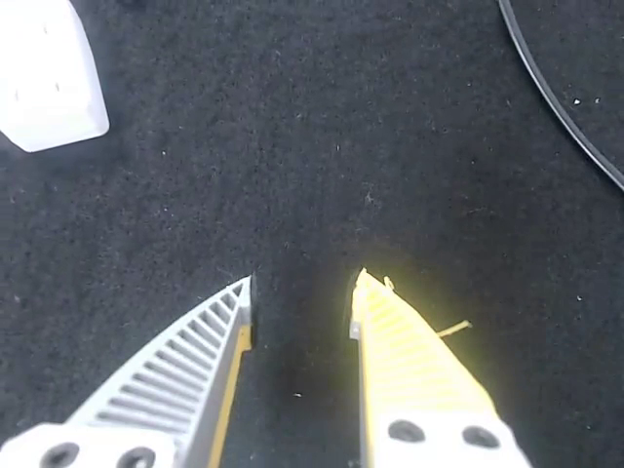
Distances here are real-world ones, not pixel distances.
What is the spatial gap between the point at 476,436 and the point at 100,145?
0.143 metres

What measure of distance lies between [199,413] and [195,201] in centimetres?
8.4

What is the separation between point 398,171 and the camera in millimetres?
163

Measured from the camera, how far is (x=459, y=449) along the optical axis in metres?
0.069

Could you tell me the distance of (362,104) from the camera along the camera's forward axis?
0.168m

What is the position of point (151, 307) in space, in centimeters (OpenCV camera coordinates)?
(-4.9, 2.6, 14.6)

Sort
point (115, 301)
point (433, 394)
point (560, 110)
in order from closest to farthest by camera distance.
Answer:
point (433, 394) < point (115, 301) < point (560, 110)

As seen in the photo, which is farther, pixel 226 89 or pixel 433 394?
pixel 226 89

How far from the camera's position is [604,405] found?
0.152 meters

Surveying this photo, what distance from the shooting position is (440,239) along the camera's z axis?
159 mm

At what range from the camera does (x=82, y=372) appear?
140 mm

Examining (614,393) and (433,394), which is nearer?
(433,394)

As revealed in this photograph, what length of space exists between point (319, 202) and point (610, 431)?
0.127 metres

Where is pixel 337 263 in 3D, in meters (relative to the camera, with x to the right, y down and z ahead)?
(0.013, 0.013, 0.154)

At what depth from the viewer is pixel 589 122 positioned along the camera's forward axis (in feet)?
0.574

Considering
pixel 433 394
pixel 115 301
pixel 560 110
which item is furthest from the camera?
pixel 560 110

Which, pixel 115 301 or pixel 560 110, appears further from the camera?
pixel 560 110

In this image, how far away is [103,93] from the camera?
15.9 cm

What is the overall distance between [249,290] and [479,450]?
0.076m

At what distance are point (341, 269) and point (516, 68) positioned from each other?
108 mm

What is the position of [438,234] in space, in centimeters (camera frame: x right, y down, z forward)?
(4.9, 0.3, 16.0)

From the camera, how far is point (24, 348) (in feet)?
0.459

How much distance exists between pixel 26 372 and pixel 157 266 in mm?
50
